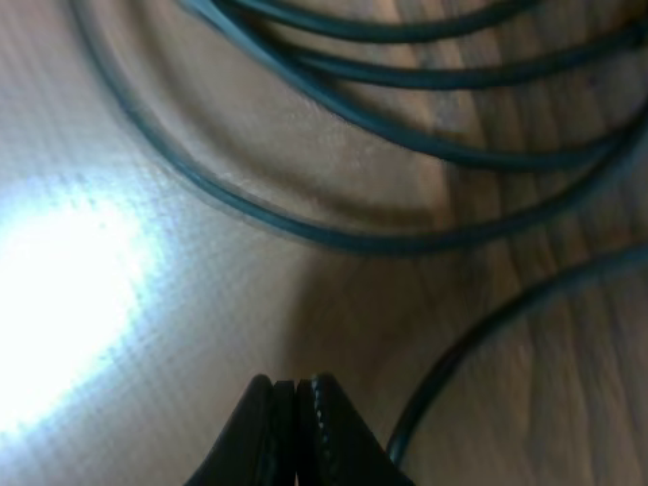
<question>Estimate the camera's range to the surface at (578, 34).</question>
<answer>about 112 mm</answer>
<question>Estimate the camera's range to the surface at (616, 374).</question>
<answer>about 130 mm</answer>
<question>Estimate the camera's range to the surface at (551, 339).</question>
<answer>about 126 mm</answer>
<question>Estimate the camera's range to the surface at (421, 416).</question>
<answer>about 125 mm</answer>
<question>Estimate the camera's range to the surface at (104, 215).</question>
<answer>about 106 mm</answer>
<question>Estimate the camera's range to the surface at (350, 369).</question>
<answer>about 120 mm</answer>
